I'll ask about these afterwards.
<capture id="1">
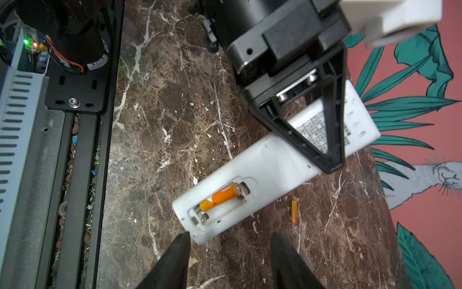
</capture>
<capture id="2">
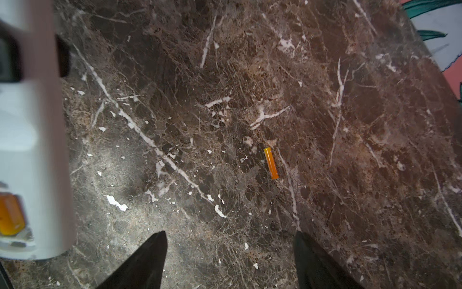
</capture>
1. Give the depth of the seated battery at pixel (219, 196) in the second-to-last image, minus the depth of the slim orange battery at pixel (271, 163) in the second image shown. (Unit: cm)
-9cm
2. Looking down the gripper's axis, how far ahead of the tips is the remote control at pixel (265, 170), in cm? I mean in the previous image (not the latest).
5cm
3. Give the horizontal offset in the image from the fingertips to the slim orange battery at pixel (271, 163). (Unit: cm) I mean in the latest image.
6cm to the right
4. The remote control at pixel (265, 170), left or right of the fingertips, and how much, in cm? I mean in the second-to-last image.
3cm to the right
